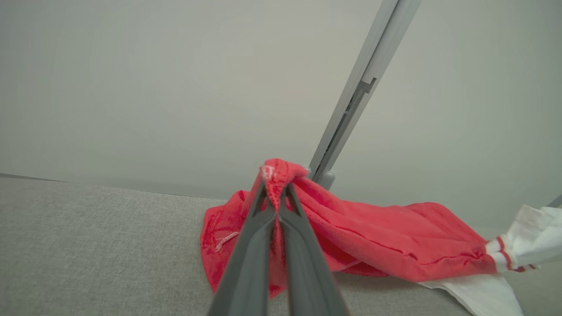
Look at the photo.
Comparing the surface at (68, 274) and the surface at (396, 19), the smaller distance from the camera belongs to the surface at (68, 274).
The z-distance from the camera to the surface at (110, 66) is 392 mm.
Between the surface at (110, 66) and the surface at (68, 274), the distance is 401 mm.
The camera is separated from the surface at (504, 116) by 575 mm.
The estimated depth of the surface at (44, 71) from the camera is 378 mm.
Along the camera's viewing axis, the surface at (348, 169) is 630 mm out.
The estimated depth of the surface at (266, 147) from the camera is 551 mm.
